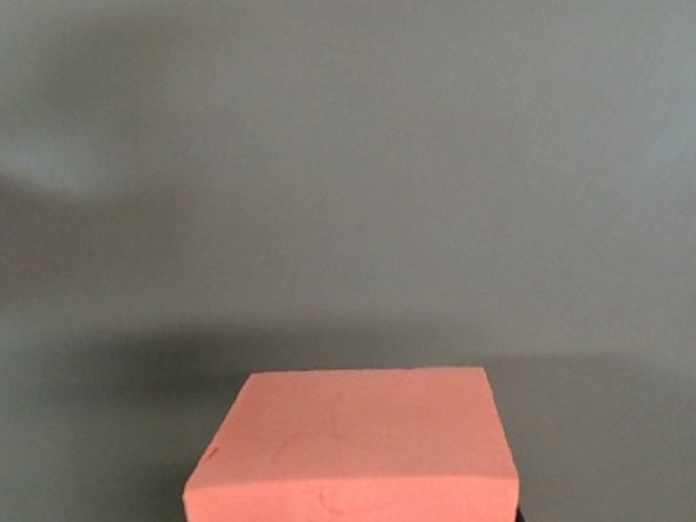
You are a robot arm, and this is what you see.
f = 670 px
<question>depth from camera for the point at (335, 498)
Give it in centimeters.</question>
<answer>Roughly 12.5cm.</answer>
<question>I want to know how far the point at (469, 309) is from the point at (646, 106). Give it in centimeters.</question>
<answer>Best guess: 10.1cm.</answer>
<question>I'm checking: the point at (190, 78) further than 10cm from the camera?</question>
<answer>yes</answer>
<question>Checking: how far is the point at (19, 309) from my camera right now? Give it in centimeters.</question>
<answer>It's about 30.3cm away.</answer>
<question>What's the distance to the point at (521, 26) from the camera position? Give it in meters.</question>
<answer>About 0.249m from the camera.</answer>
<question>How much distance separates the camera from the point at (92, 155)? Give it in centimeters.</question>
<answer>Roughly 29.1cm.</answer>
